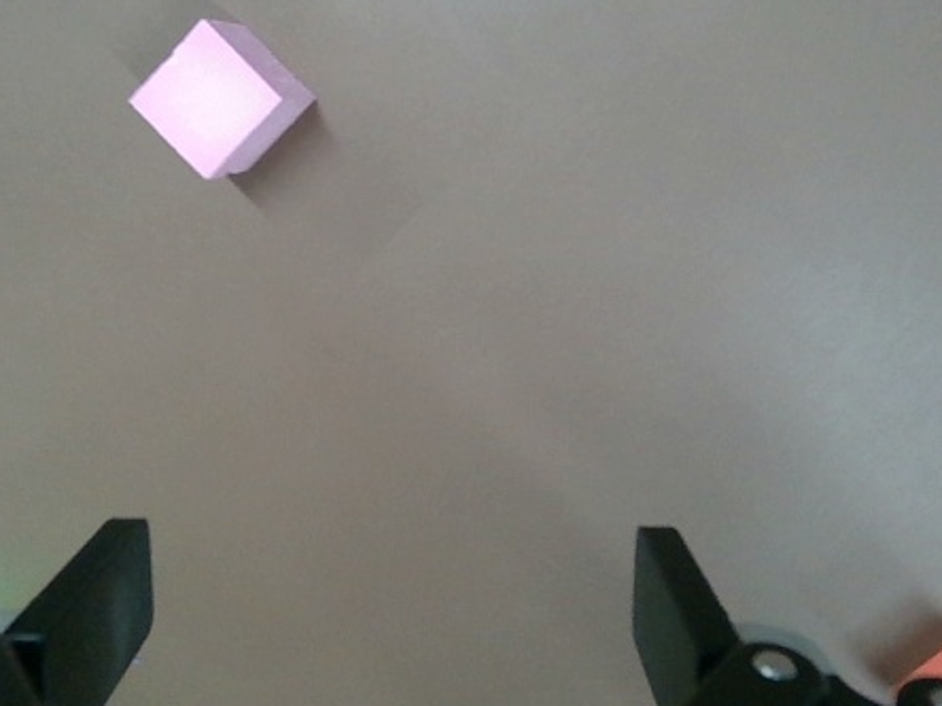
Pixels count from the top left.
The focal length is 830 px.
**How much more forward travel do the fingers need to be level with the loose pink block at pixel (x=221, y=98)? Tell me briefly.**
Roughly 27.7 cm ahead of the tips.

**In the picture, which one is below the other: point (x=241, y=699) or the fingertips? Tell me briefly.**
Point (x=241, y=699) appears below the fingertips in the picture.

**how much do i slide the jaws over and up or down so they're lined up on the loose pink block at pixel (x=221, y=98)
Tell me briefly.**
10.8 cm to the left and 12.3 cm up, roughly.

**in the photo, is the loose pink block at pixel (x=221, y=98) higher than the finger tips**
Yes.

